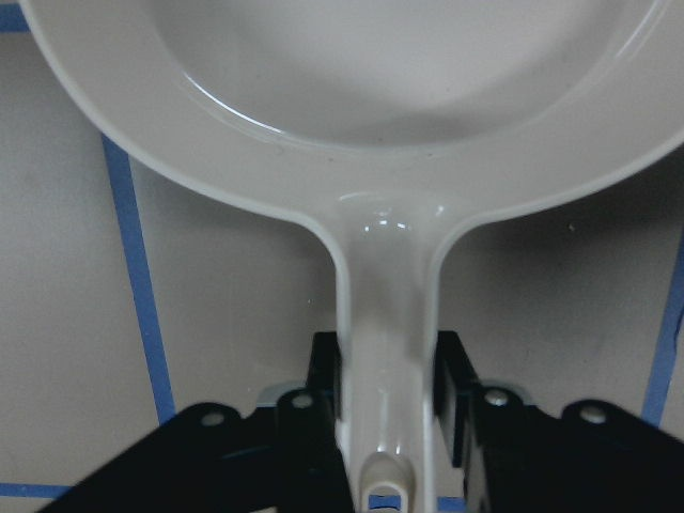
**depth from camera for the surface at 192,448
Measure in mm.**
95 millimetres

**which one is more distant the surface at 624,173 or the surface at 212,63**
the surface at 212,63

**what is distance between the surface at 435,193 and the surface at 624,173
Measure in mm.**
54 millimetres

